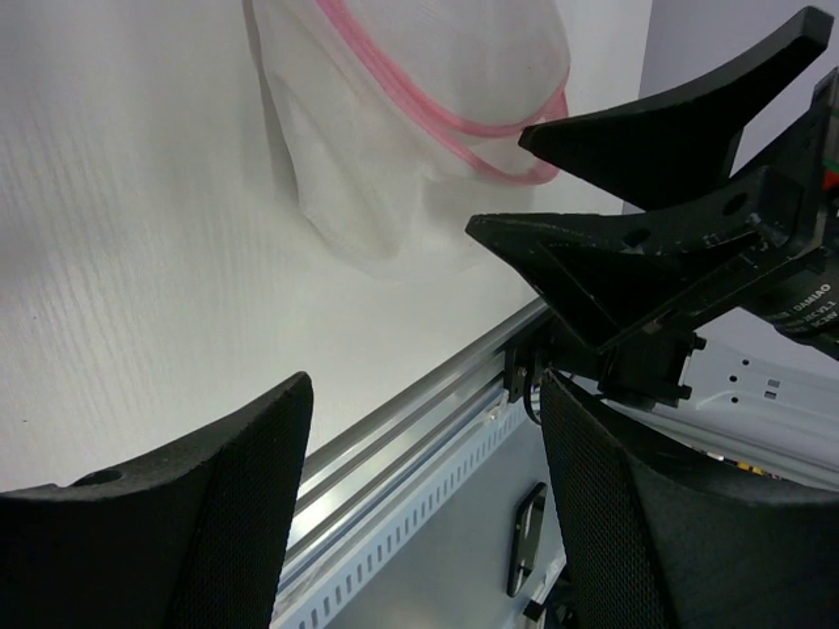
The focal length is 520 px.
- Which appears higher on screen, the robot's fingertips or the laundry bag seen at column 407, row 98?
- the laundry bag seen at column 407, row 98
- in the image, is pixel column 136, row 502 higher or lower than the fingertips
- lower
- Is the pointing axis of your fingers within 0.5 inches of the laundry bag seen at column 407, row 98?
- no
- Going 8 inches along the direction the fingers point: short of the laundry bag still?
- no
